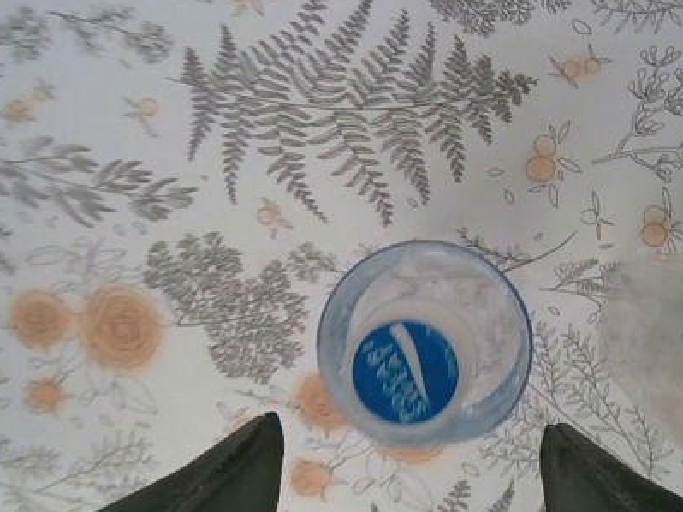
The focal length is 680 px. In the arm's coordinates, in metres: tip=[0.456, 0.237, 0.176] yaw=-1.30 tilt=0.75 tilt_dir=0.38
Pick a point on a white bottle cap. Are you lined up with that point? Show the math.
White bottle cap: at (409, 365)
Going straight down, the gripper lands at: (414, 427)
Gap right in the image ~ -0.001 m
Gap up in the image ~ 0.015 m
Image right, in the arm's axes = (cos(yaw), sin(yaw)) = (cos(-1.30), sin(-1.30)) = (0.267, -0.964)
Image up, in the arm's axes = (-sin(yaw), cos(yaw)) = (0.964, 0.267)
Move = gap right * image right + gap up * image up = -0.001 * (0.267, -0.964) + 0.015 * (0.964, 0.267) = (0.014, 0.005) m
Goal = tip + move = (0.456, 0.237) + (0.014, 0.005) = (0.470, 0.242) m
Length of the move = sqrt(0.014**2 + 0.005**2) = 0.015 m
Lined up (within 0.02 m)? 0.015 < 0.02, so yes
